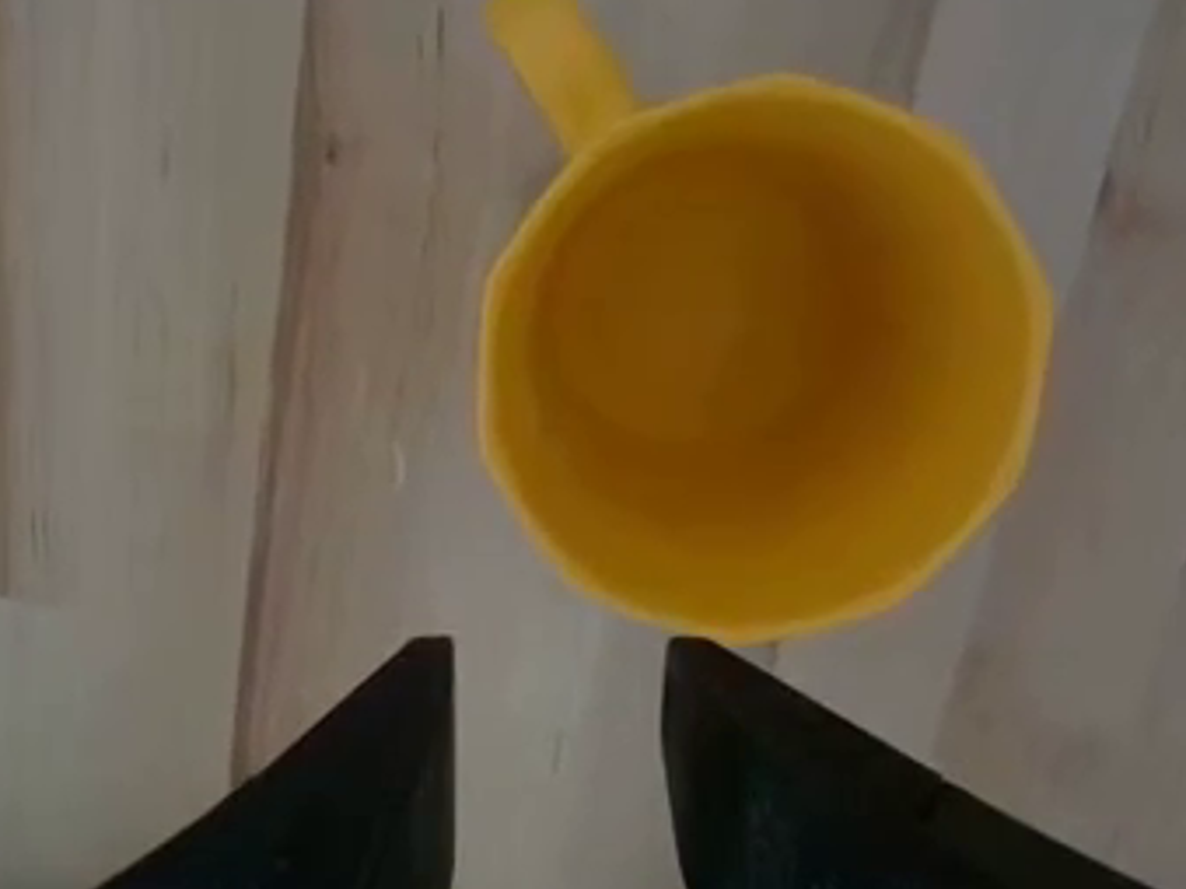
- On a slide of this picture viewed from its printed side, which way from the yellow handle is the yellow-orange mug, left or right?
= right
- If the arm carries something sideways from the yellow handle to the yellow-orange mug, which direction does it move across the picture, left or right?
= right
